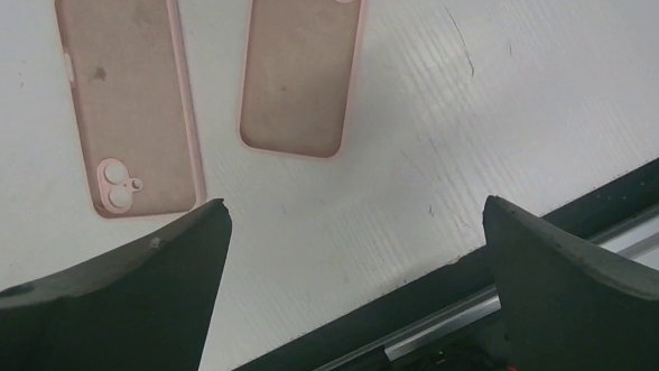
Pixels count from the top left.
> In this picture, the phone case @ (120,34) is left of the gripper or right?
left
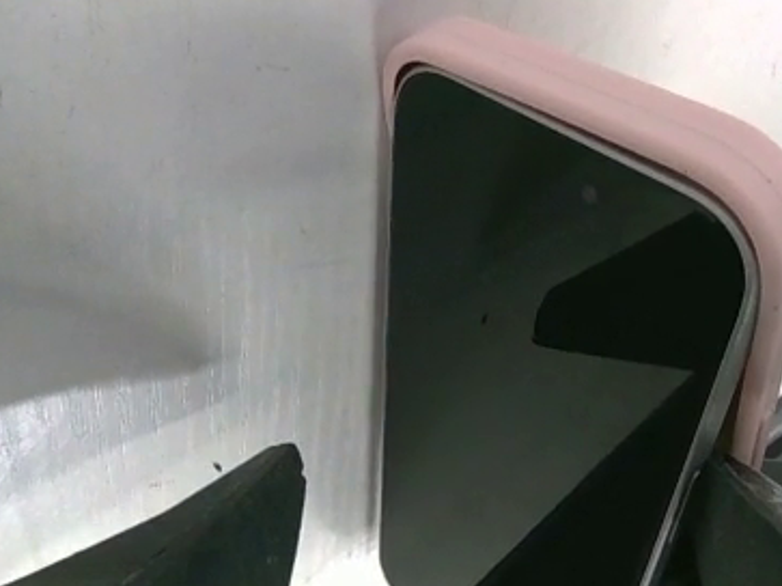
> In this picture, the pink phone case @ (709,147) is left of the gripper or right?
right
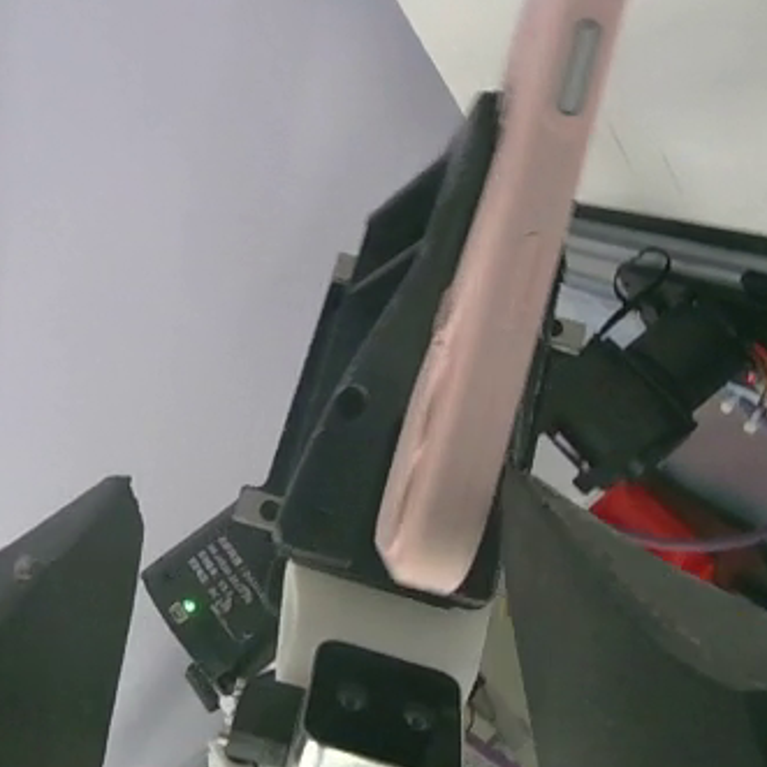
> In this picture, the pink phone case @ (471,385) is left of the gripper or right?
right
